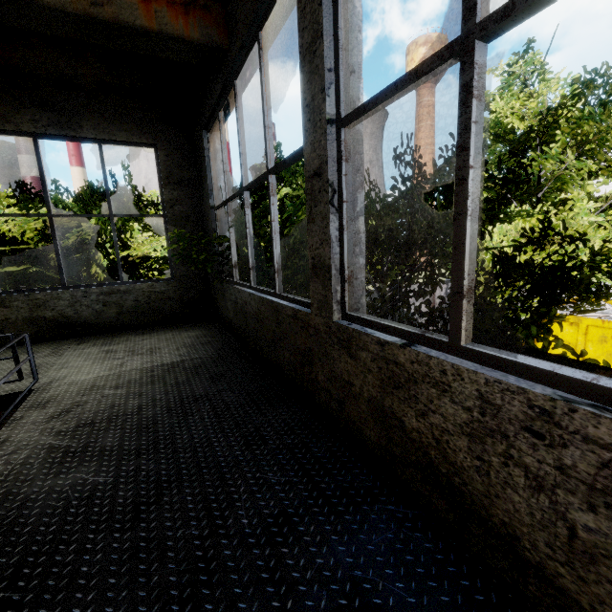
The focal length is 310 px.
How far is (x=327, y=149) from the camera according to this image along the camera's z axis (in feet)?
6.67

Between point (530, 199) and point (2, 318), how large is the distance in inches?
489

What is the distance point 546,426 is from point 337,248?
1.52 meters

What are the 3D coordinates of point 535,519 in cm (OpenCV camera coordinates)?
(85, 80, 114)

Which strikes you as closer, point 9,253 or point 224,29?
point 224,29

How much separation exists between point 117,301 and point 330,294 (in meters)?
5.38

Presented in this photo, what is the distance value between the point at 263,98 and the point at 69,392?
148 inches

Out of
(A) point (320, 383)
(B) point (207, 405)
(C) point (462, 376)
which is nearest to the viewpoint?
(C) point (462, 376)

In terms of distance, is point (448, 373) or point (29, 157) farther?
point (29, 157)

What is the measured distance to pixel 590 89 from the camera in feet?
22.6

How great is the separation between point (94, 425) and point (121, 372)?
1.31m

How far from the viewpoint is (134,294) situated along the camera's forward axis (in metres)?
6.09

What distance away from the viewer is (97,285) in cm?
584

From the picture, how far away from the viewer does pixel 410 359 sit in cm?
160

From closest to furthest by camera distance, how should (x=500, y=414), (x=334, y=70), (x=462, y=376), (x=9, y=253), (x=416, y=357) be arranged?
(x=500, y=414) < (x=462, y=376) < (x=416, y=357) < (x=334, y=70) < (x=9, y=253)

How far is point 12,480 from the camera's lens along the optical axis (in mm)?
2080

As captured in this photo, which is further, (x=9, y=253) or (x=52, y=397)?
(x=9, y=253)

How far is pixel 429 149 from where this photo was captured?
197 feet

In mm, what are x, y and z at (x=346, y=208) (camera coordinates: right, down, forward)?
(278, -663, 2090)

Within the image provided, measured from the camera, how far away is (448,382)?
1407 mm

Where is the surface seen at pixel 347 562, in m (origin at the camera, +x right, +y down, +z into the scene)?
(0.19, 1.20, 1.43)

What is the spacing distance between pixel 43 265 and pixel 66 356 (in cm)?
659

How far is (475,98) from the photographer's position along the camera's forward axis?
1.22m
